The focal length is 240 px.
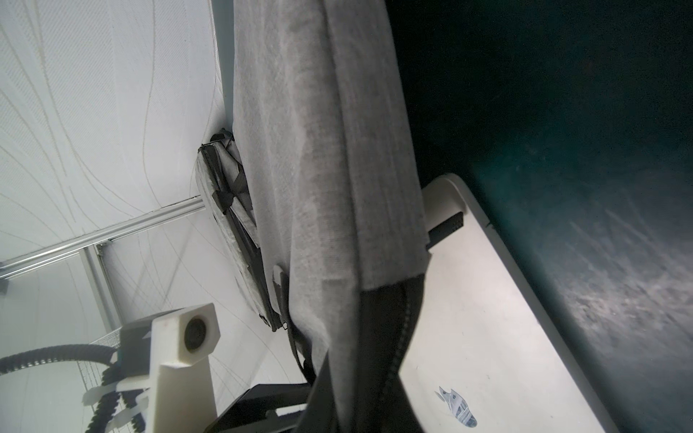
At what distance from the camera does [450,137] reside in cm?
13.1

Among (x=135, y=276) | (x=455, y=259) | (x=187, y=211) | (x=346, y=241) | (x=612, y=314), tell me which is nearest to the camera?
(x=346, y=241)

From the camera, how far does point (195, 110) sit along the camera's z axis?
51.6 centimetres

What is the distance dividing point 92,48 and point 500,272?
0.544 metres

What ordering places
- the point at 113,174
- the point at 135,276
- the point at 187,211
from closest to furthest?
the point at 113,174
the point at 135,276
the point at 187,211

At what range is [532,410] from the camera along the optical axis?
5.51 inches

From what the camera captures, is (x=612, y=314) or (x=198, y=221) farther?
(x=198, y=221)

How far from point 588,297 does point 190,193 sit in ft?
2.885

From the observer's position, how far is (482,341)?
0.498ft

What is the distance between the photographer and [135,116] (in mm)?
451

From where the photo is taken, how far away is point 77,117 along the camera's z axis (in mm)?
397

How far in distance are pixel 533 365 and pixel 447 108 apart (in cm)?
13.5

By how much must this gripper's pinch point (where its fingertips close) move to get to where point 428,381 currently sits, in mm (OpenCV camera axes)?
(71, 96, 130)

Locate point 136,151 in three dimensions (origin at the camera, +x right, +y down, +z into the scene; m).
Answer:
(-0.457, -0.120, 0.514)

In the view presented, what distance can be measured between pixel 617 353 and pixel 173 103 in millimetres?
642

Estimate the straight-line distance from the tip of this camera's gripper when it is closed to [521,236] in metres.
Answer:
0.094

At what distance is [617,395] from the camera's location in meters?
0.108

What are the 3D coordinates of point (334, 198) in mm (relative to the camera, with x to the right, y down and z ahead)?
(-4, -3, 63)

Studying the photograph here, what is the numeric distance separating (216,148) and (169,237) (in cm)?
41.5

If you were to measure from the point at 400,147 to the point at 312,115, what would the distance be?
2.5cm

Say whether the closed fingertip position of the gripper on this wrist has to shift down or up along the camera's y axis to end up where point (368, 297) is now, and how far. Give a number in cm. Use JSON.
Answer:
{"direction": "up", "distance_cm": 3.0}

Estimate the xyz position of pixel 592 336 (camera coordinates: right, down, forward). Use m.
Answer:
(0.107, 0.052, 0.108)

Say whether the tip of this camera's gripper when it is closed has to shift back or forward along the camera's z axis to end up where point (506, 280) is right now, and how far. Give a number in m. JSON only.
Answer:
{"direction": "forward", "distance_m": 0.029}

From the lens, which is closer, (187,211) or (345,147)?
(345,147)

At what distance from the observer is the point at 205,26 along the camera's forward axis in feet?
1.310

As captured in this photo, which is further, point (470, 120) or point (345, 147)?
point (470, 120)

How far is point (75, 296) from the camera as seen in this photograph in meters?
0.601
